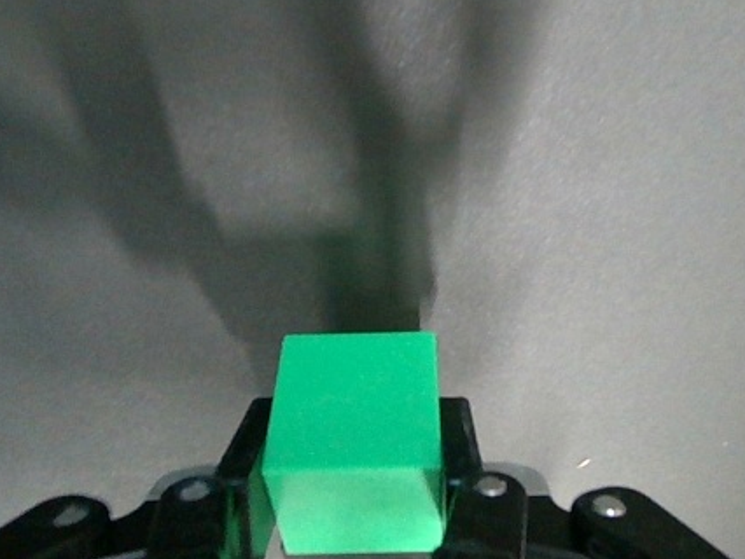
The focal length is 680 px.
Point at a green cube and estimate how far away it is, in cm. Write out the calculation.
Location: (354, 437)
Edge pixels: (349, 335), (354, 553)
Apparent span = sqrt((354 - 349)^2 + (553 - 335)^2) = 218 px
Real span: about 4.5 cm
Distance = focal length * real span / apparent span = 680 * 4.5 / 218 = 14.0 cm
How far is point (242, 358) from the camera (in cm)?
17.6
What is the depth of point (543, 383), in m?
0.189
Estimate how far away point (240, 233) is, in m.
0.150
